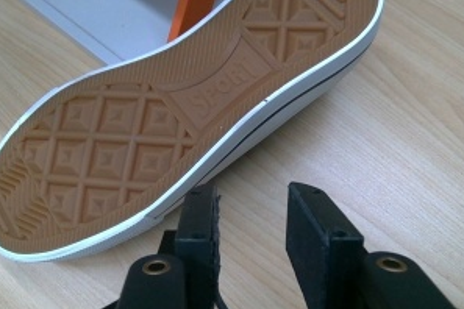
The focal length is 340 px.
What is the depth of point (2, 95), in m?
0.251
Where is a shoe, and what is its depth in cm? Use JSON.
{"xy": [132, 134], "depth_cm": 17.6}
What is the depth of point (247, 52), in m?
0.177
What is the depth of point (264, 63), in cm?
17.4
